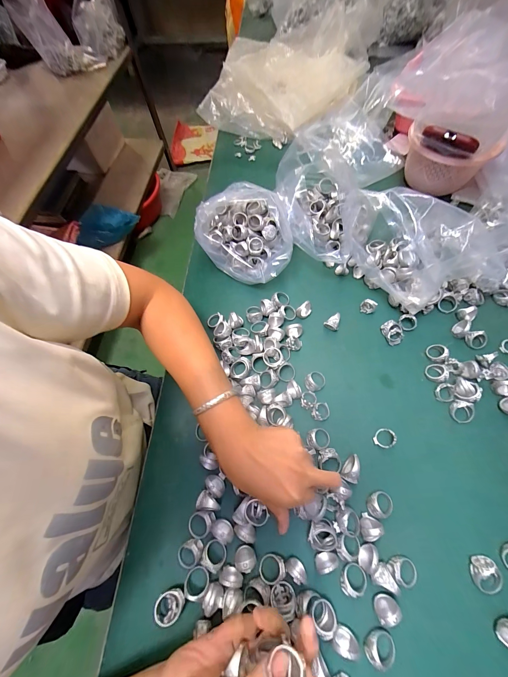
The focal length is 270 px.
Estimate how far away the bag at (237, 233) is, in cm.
42.5
